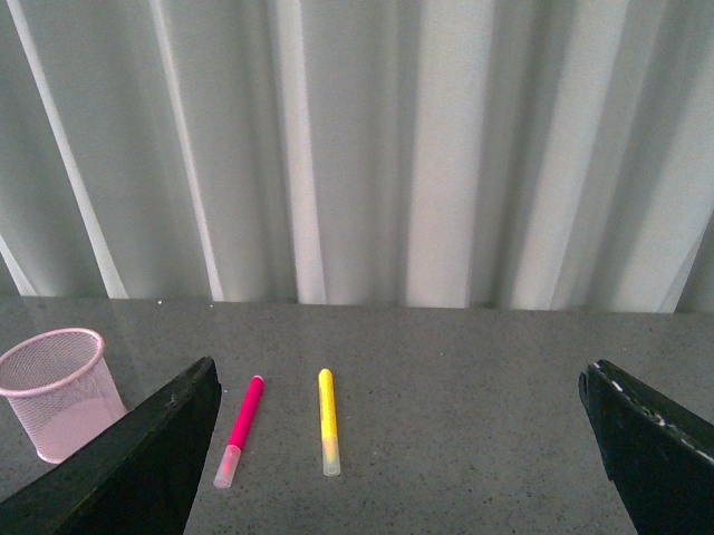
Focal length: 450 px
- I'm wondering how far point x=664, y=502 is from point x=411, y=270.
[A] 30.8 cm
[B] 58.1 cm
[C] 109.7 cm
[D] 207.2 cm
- B
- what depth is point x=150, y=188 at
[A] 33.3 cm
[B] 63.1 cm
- B
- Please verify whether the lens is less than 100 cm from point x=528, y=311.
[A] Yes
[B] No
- A
